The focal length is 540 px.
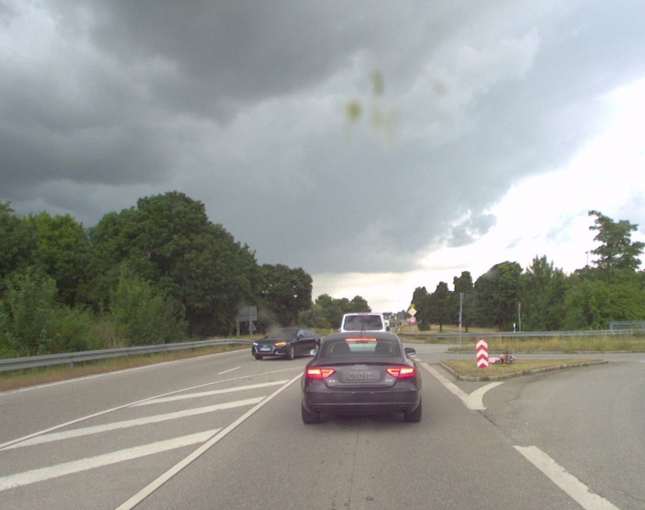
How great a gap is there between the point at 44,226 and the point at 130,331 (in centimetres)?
2306

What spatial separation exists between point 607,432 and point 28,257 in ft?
126

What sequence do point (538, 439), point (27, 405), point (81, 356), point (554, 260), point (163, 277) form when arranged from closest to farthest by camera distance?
point (538, 439)
point (27, 405)
point (81, 356)
point (163, 277)
point (554, 260)

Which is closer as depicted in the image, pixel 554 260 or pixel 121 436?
pixel 121 436

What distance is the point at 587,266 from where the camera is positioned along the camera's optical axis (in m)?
42.8

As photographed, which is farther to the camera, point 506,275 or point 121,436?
point 506,275

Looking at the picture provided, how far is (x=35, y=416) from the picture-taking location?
9.66 metres

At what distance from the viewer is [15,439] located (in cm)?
751

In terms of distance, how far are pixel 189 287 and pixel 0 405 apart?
29.7 m

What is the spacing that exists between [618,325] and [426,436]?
35647mm

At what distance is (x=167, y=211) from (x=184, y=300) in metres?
6.78

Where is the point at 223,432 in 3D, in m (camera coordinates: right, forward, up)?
(-1.38, 7.57, -2.50)

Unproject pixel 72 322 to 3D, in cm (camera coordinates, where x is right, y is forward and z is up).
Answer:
(-960, 2163, -268)

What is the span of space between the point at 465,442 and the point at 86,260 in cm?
4047

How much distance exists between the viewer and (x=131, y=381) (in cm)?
1540

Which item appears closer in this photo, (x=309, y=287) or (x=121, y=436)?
(x=121, y=436)

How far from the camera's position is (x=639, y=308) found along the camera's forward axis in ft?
120

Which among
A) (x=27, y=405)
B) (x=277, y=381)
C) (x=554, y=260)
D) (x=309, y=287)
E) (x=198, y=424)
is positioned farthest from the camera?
(x=309, y=287)

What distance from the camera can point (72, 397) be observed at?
12214 mm

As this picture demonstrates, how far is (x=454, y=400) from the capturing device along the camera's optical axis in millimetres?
9988

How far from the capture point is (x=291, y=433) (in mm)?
7471

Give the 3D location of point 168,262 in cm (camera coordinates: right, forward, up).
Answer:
(-1264, 4648, -81)

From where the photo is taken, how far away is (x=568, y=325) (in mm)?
40396
